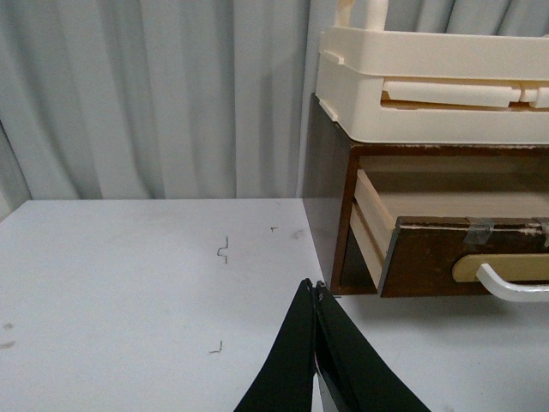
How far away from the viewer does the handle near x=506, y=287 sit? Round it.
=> 10 inches
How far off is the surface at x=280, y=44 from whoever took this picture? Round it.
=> 22 inches
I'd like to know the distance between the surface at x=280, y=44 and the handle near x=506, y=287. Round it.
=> 19 inches
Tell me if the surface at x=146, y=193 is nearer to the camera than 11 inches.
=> no
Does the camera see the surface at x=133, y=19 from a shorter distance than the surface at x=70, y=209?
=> yes
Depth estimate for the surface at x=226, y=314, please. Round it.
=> 17 inches
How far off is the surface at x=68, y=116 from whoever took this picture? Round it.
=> 24 inches
